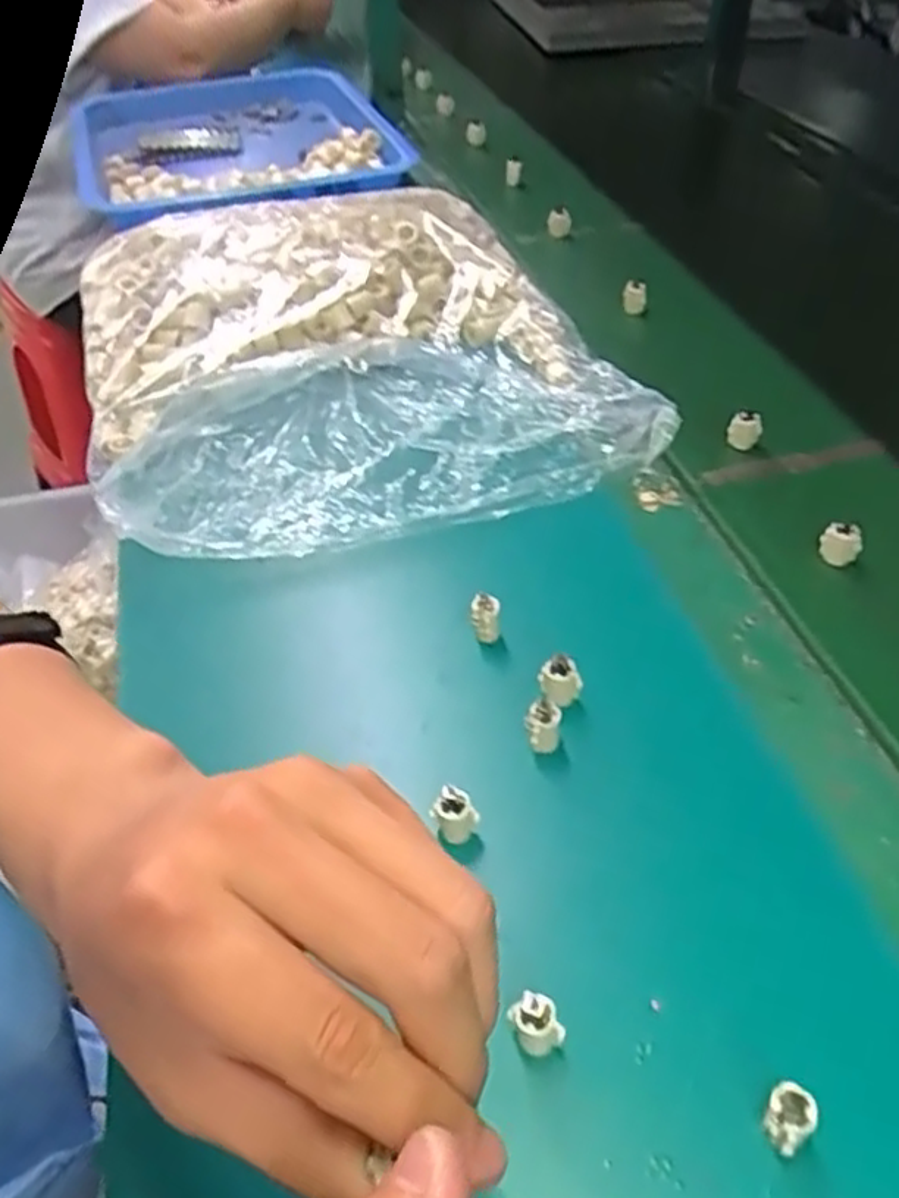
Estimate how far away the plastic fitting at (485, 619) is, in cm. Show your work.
Edge pixels: (485, 592), (485, 645)
Actual span ≈ 2.7 cm
Span in the image = 645 - 592 = 53 px
Focal length ≈ 930 px
Distance = focal length · actual span / span in the image = 930 · 2.7 / 53 = 47.4 cm
